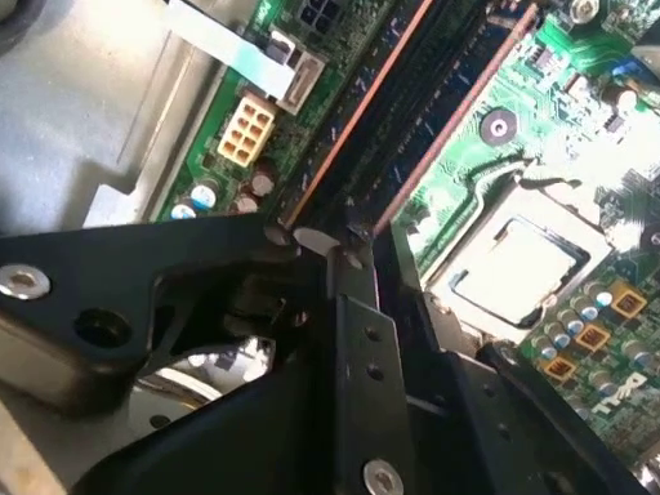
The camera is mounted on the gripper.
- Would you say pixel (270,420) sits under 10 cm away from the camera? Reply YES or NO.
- YES
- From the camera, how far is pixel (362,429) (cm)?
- That's 6.9 cm.
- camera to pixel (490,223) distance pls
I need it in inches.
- About 6.8 in from the camera.
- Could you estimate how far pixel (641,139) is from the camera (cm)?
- 16.3 cm, roughly.
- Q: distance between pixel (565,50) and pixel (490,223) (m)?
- My estimate is 0.057 m.
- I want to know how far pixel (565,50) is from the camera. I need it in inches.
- Somewhere near 5.9 in.
